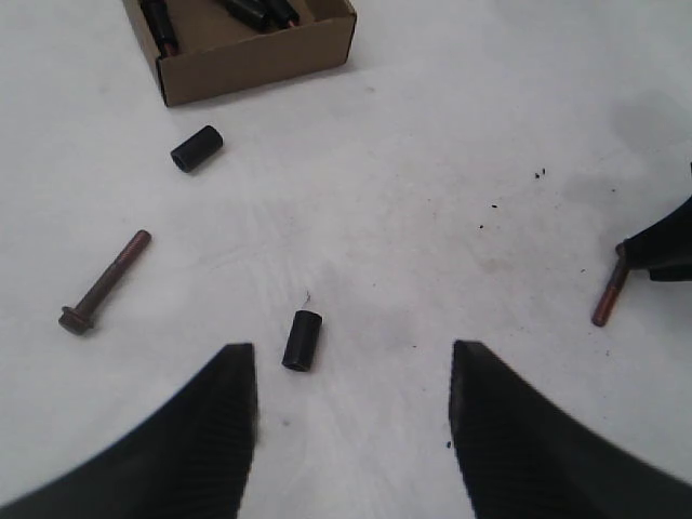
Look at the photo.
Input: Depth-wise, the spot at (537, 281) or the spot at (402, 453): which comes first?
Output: spot at (402, 453)
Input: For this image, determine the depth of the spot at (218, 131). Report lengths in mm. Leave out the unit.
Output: 389
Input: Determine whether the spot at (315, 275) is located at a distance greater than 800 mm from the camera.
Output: no
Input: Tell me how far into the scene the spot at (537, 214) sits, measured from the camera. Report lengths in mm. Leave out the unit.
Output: 405
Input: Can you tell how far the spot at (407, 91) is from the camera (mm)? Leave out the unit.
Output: 437
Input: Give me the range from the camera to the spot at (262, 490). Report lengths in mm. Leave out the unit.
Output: 293
